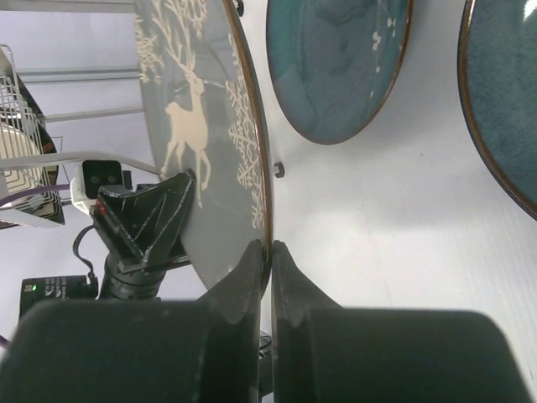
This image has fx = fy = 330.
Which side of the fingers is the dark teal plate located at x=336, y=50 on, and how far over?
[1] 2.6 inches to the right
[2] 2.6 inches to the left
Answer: 1
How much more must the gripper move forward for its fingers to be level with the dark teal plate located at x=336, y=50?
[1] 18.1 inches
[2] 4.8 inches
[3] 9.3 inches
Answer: 3
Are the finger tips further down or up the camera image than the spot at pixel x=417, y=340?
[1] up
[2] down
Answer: 1
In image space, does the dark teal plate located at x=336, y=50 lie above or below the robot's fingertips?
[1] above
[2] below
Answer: 1
